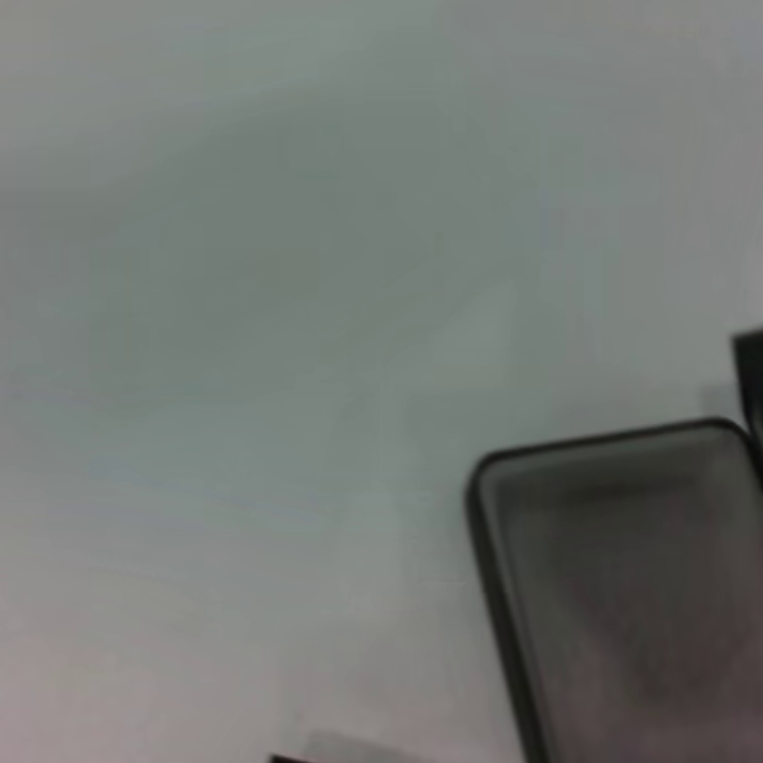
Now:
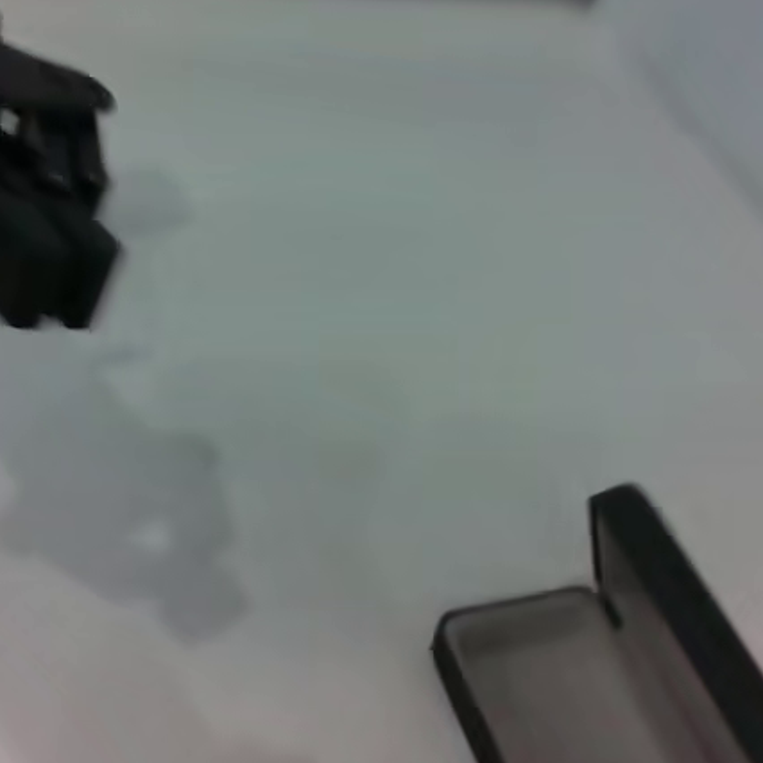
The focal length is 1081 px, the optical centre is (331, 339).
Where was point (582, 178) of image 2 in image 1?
out of view
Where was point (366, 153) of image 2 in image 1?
out of view
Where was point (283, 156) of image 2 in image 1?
out of view
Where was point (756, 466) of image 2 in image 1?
out of view
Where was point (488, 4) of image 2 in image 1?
out of view
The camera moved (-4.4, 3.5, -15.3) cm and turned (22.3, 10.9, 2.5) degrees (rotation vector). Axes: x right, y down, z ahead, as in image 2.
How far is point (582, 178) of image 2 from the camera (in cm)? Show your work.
Same point in image 1: out of view, so can't triangulate
Depth ~ 62.2 cm
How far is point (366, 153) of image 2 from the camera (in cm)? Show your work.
Same point in image 1: out of view, so can't triangulate
Depth ~ 59.6 cm
